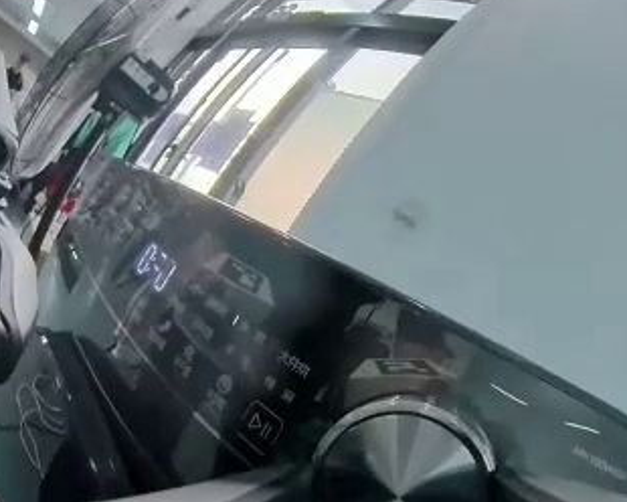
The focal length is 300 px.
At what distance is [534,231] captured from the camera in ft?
2.58

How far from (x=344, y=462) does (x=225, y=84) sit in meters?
3.12

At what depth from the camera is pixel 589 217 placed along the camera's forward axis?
2.357 ft

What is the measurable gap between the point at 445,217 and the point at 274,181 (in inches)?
46.54

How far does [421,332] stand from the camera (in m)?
0.11

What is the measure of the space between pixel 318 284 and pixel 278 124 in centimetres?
216.9

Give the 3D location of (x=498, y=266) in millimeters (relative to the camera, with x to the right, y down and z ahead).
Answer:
(543, 27, 800)

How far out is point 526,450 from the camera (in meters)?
0.07

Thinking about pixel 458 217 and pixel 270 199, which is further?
pixel 270 199

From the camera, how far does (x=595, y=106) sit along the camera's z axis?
2.800 feet

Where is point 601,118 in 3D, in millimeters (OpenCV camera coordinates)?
(1023, -586, 824)

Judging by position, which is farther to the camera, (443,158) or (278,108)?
(278,108)

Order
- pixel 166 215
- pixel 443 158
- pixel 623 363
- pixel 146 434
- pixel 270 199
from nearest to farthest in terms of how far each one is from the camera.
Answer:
pixel 146 434 < pixel 166 215 < pixel 623 363 < pixel 443 158 < pixel 270 199

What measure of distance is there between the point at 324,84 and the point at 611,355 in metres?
2.25

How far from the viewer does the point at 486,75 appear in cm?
112.5

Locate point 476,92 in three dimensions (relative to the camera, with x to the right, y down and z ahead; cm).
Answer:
(61.2, -68.5, 110.8)

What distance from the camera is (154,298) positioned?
6.45 inches

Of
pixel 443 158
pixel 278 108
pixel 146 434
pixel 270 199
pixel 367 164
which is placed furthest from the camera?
pixel 278 108

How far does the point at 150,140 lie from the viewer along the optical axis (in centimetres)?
293.5

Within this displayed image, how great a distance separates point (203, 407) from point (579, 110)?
1.43 meters

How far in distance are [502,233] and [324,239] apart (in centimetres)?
60.8

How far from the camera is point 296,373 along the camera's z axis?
0.389 ft

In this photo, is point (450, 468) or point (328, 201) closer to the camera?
point (450, 468)
